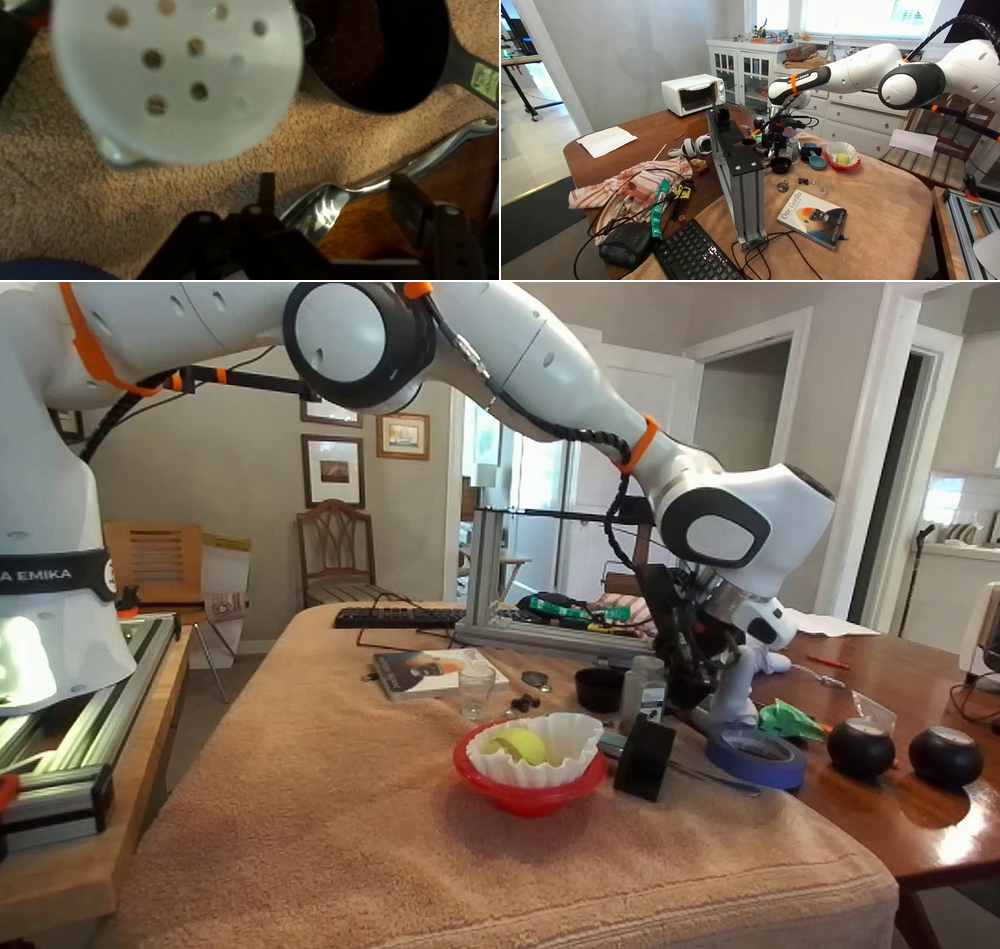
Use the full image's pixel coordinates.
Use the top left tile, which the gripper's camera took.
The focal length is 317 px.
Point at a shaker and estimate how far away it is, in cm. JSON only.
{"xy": [180, 129], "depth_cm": 5.3}
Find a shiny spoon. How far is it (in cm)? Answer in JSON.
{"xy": [327, 205], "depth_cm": 18.7}
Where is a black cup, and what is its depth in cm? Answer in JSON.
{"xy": [410, 65], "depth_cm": 17.8}
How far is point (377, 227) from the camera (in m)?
0.221
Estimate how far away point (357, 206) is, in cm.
21.1
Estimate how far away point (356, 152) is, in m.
0.194
